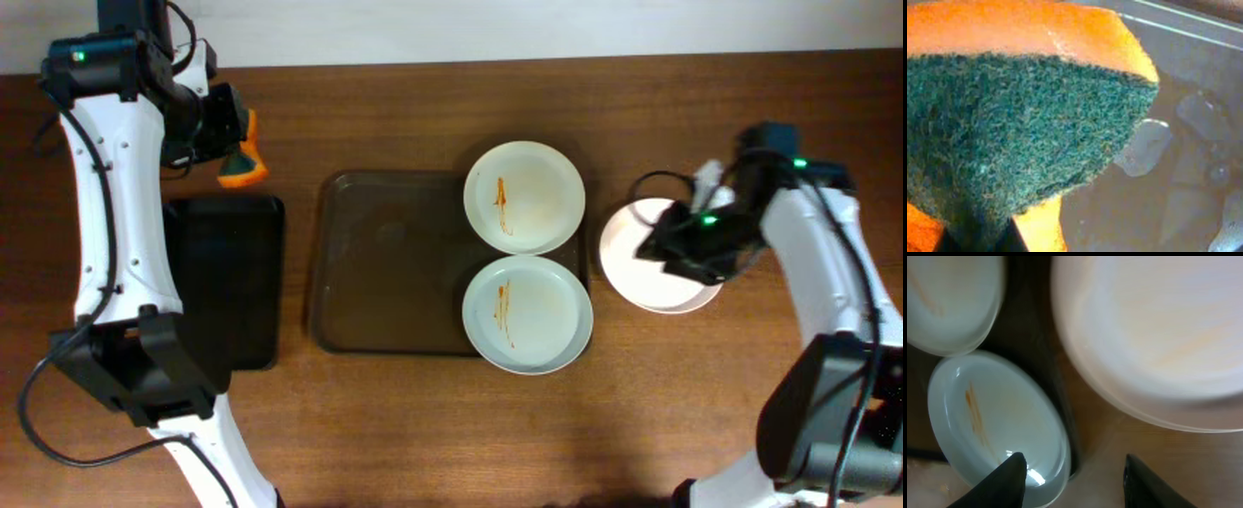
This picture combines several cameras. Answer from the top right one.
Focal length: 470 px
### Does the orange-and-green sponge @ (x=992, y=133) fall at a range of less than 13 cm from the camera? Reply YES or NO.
YES.

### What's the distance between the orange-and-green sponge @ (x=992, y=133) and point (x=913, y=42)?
Approx. 1.9 cm.

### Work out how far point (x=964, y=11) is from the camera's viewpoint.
Approx. 7.3 cm.

